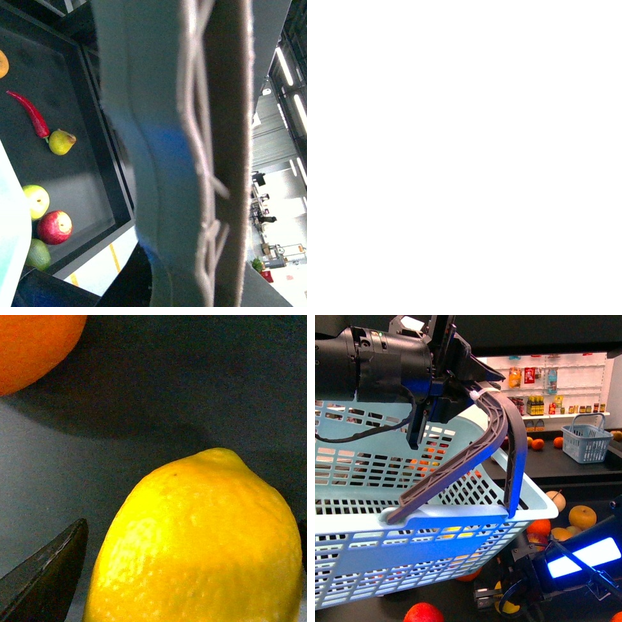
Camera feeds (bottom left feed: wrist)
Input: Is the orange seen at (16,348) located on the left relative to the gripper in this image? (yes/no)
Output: Yes.
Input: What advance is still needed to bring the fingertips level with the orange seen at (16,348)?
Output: 0.5 inches.
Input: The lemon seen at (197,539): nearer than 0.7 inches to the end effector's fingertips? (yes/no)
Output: No.
